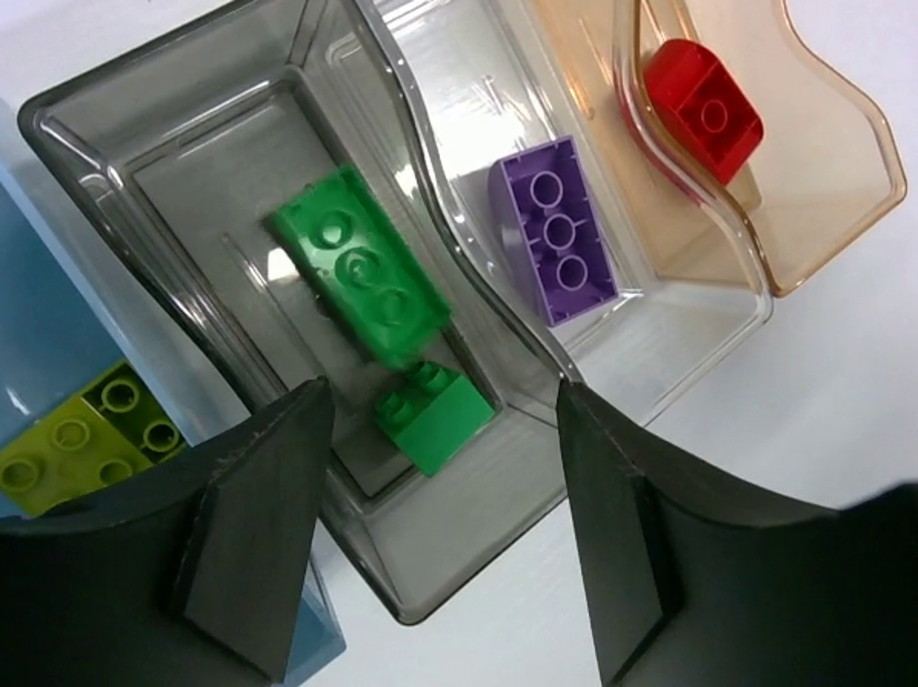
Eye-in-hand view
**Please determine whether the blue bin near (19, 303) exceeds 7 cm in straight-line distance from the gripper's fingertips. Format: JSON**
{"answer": true}

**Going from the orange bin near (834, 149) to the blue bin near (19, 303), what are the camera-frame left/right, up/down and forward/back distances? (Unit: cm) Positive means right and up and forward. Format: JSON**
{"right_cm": -28, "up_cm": -6, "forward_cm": -6}

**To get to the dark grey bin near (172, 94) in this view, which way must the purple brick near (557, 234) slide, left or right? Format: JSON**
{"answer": "left"}

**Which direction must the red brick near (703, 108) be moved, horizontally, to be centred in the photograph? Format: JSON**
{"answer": "left"}

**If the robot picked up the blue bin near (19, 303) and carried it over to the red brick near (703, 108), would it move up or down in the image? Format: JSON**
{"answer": "up"}

